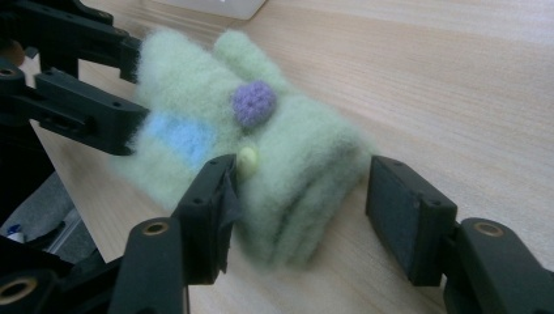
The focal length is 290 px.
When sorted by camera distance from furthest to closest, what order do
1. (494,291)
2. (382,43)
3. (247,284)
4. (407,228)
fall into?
1. (382,43)
2. (247,284)
3. (407,228)
4. (494,291)

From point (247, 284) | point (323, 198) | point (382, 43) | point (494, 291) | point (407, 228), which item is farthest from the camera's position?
point (382, 43)

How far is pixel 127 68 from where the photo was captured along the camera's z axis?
16.2 centimetres

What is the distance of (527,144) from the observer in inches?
3.77

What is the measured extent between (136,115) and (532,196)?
133 millimetres

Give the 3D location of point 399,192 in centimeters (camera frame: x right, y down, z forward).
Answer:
(3.2, 0.9, 7.4)

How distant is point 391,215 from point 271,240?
37 mm

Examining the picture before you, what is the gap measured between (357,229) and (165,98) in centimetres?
8.6

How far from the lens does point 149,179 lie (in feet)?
0.37

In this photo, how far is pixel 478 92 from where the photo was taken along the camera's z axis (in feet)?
0.36

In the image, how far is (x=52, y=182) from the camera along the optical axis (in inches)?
56.76

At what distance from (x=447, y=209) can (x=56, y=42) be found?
0.19m

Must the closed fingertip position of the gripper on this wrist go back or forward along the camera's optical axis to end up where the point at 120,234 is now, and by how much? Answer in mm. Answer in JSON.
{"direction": "forward", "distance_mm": 46}

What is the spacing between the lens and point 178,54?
0.11 metres

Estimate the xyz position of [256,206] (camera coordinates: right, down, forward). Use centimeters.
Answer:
(-0.6, 1.5, 8.9)

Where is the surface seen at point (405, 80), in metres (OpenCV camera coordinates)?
(0.058, -0.034, 0.127)

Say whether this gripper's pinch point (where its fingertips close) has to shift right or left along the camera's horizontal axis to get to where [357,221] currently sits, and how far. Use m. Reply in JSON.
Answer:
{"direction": "right", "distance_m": 0.022}

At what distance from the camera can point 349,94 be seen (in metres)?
0.14

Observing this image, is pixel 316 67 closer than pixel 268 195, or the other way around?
pixel 268 195

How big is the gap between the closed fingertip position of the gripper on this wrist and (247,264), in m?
0.04

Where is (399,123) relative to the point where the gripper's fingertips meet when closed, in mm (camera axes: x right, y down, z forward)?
(43, -20, 6)

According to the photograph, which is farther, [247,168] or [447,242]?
[247,168]

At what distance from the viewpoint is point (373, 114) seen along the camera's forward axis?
126 mm

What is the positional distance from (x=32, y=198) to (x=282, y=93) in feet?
6.06

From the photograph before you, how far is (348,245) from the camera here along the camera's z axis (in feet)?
0.35

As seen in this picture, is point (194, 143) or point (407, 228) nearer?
point (407, 228)

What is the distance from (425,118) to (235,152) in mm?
77
